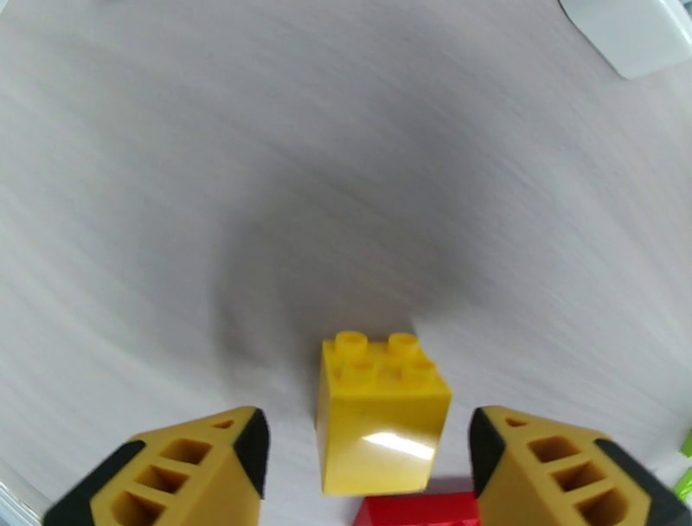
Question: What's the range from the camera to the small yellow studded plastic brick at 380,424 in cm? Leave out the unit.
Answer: 8.4

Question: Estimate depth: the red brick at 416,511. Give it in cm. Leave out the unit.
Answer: 12.2

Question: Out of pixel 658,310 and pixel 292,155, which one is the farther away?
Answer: pixel 658,310

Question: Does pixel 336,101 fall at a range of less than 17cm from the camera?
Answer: yes

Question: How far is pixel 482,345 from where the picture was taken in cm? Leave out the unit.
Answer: 11.8

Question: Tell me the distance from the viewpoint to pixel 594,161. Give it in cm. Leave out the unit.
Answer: 11.3

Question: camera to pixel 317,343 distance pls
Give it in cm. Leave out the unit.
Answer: 10.7

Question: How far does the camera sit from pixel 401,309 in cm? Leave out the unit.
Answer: 11.0

